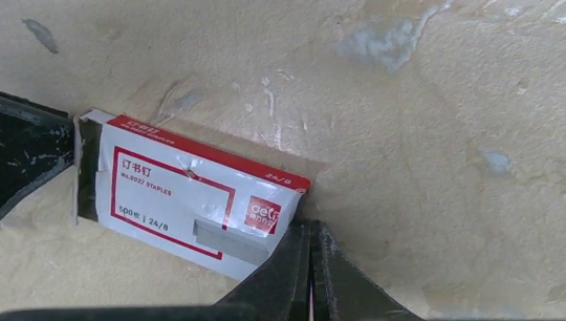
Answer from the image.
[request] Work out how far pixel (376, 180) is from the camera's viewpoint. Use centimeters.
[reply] Approximately 14.0 centimeters.
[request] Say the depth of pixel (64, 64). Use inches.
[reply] Its depth is about 6.2 inches.
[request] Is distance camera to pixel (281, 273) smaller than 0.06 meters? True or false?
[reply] False
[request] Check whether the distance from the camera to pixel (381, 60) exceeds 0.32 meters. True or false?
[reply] False
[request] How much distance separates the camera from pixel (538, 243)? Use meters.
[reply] 0.131 meters.
